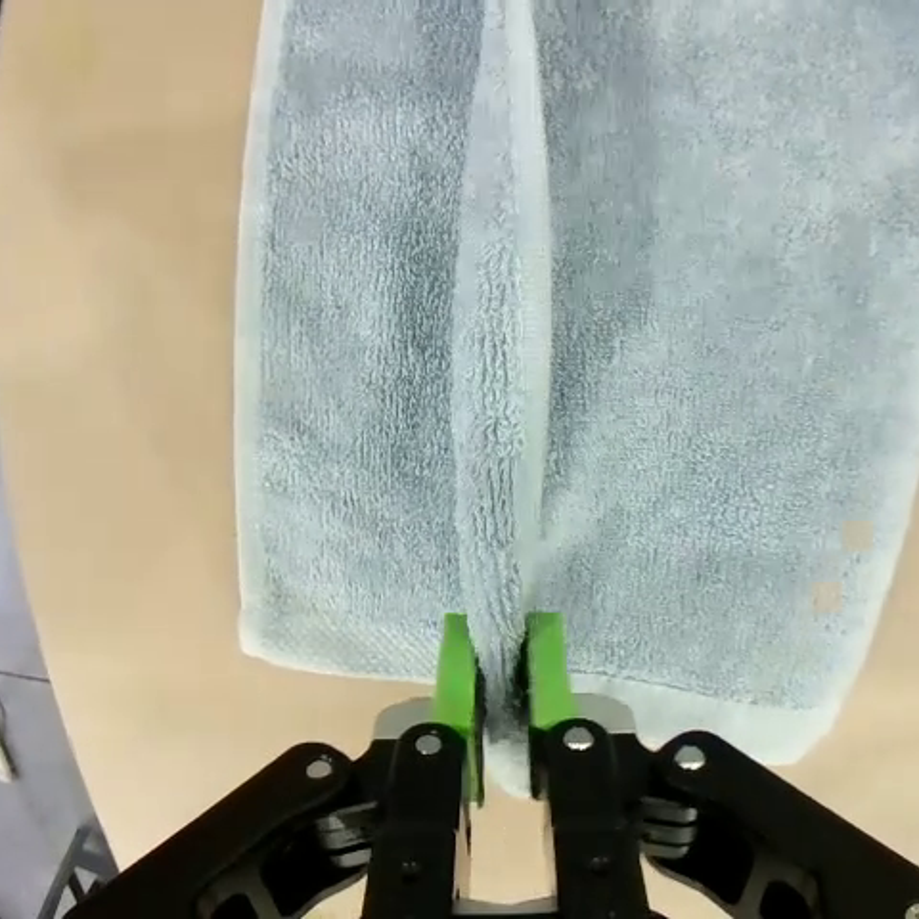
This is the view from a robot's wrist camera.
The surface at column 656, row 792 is 4 inches above the table.
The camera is 7 inches above the table.
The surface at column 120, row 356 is 0 inches above the table.
